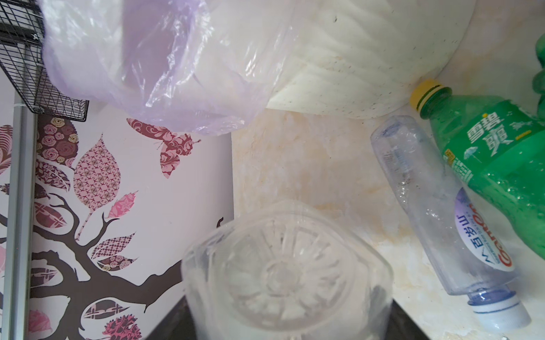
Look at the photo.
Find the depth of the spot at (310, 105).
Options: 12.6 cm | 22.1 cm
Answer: 22.1 cm
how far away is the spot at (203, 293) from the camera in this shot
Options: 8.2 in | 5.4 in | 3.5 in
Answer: 3.5 in
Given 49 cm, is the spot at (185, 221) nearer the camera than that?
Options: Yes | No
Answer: No
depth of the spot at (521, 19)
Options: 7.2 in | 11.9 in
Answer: 7.2 in
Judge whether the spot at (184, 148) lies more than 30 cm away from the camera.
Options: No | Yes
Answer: Yes
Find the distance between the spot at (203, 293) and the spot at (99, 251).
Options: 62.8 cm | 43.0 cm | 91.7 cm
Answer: 62.8 cm
